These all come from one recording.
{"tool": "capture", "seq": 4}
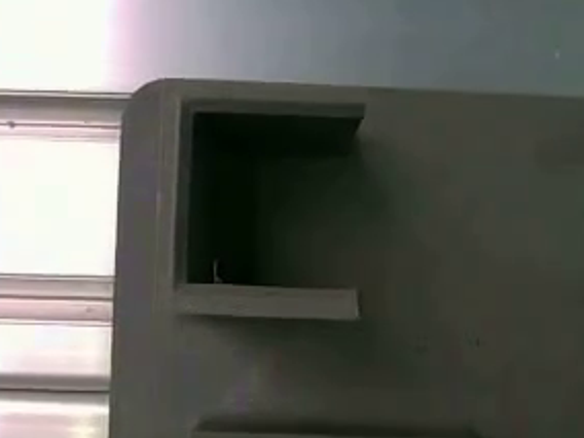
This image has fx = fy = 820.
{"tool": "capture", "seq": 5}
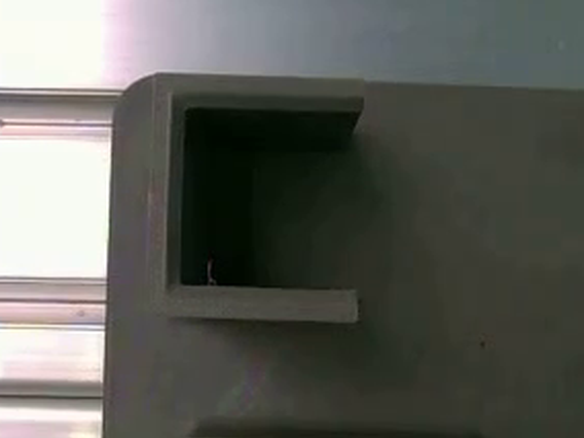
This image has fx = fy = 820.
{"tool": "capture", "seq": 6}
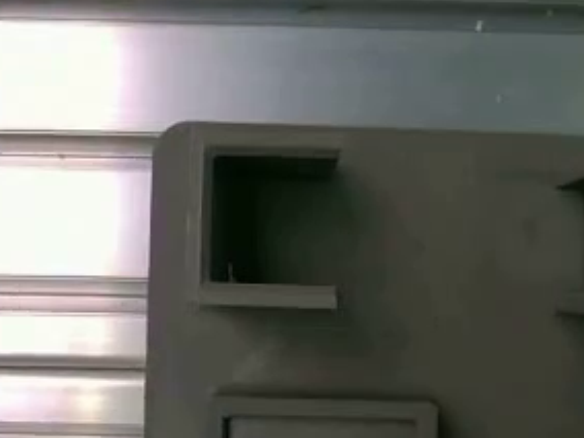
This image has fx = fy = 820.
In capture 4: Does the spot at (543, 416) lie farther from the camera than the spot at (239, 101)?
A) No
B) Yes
B
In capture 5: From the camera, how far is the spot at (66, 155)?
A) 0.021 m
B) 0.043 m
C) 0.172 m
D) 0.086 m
C
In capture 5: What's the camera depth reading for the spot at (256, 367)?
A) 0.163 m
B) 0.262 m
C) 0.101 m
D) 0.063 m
A
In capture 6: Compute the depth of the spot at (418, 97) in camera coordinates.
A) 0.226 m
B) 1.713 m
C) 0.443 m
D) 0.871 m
A
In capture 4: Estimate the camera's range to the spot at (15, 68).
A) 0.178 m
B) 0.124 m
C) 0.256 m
A
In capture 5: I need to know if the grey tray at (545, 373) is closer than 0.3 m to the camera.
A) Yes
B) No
A
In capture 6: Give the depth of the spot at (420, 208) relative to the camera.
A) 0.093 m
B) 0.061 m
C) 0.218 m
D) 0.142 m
C
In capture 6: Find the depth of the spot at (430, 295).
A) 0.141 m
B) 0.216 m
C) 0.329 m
B
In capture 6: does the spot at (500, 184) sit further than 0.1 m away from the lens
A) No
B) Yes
B
